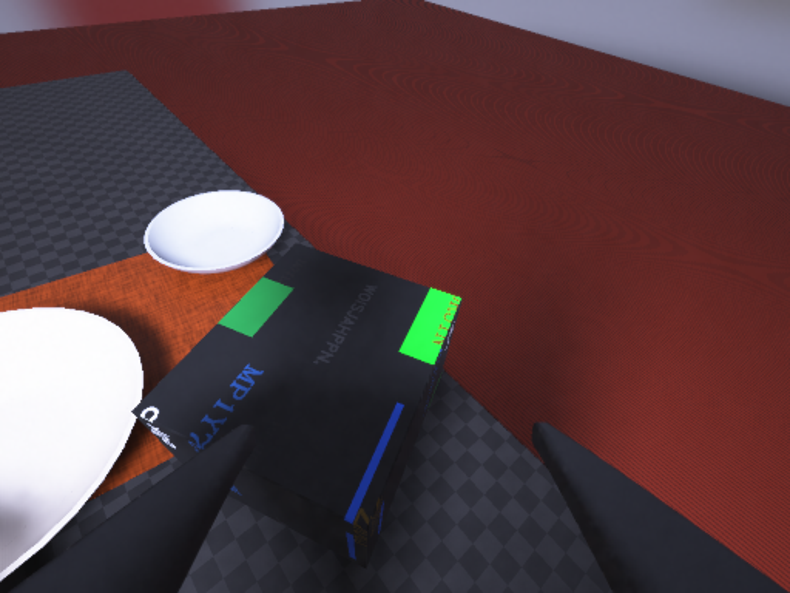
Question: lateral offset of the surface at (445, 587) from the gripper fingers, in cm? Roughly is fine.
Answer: For the surface at (445, 587): 3cm to the right.

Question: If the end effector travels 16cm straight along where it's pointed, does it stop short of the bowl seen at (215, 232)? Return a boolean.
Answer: true

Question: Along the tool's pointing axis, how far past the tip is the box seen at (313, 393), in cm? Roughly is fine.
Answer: Around 6cm forward.

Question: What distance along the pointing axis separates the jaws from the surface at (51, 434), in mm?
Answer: About 112mm along the axis.

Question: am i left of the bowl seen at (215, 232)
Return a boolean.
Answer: false

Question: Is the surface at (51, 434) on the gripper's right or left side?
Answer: Left, judging by the image.

